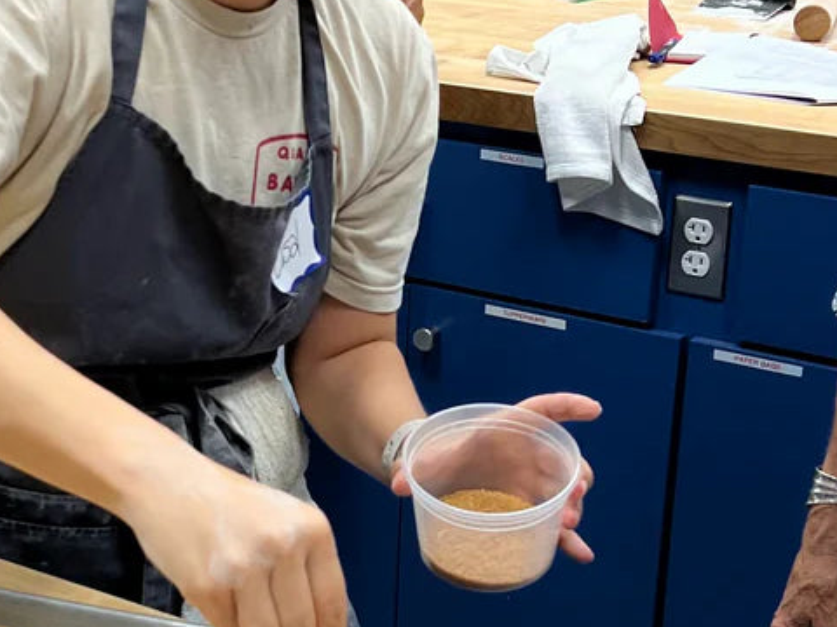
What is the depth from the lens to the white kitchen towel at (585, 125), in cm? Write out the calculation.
Edge pixels: (634, 14), (634, 230)
True span parallel to the image plane ≈ 30.4 cm
Span in pixels = 230 − 14 = 216 px
Focal length ≈ 1670 px
Distance = focal length × true span / span in pixels = 1670 × 30.4 / 216 = 235.0 cm
